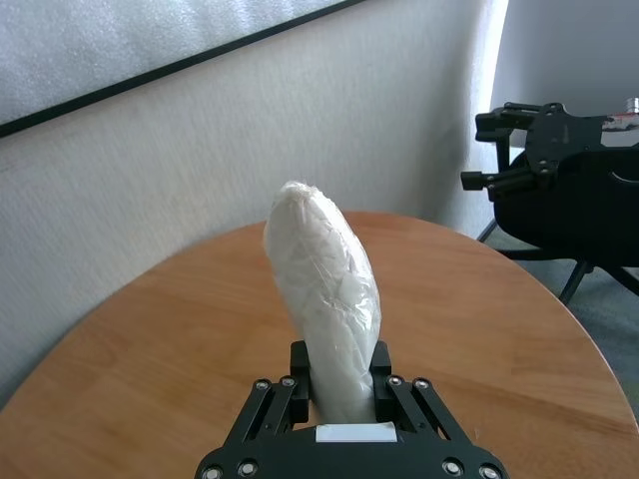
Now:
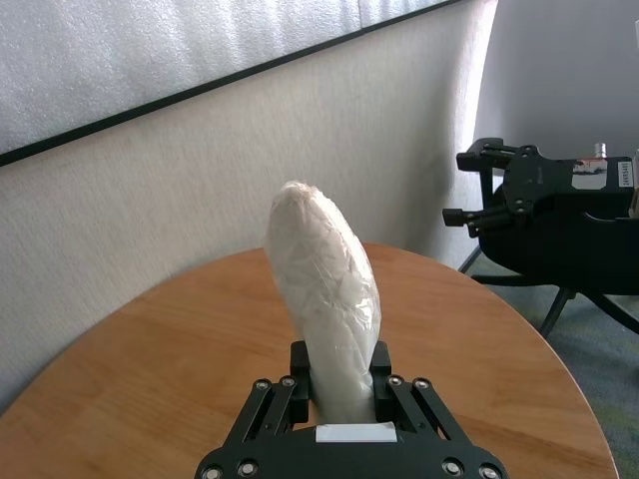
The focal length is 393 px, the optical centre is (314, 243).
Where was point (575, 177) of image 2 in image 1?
[605, 134]
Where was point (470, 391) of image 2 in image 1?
[488, 359]
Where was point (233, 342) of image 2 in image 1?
[245, 312]
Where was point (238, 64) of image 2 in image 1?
[245, 28]
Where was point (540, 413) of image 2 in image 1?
[561, 380]
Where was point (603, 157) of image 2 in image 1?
[636, 112]
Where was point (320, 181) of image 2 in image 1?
[332, 153]
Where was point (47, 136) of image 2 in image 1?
[53, 104]
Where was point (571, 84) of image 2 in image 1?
[596, 47]
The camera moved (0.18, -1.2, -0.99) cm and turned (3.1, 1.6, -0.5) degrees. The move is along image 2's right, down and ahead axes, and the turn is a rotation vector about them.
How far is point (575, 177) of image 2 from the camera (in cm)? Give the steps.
Same point in image 1: (605, 134)
Lens distortion: small
Corrected for the turn = (605, 134) rotated by (-3.1, -1.6, 0.5) degrees = (586, 161)
Disparity in y = 161 - 177 = -16 px
Pixels from centre = 161 - 243 = -82 px
Depth = (focal length * move down - pixels from centre * move ahead) / disparity = (393 * (-1.2) - (-82) * (-0.99)) / (-16) = (-471.6 - 81.18) / (-16) = -552.78 / (-16) = 34.5 cm
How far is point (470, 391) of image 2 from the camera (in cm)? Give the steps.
Same point in image 1: (488, 359)
Lens distortion: small
Corrected for the turn = (488, 359) rotated by (-3.1, -1.6, 0.5) degrees = (477, 382)
Disparity in y = 382 - 391 = -9 px, too small to triangulate
Depth by eye ~ 35.6 cm
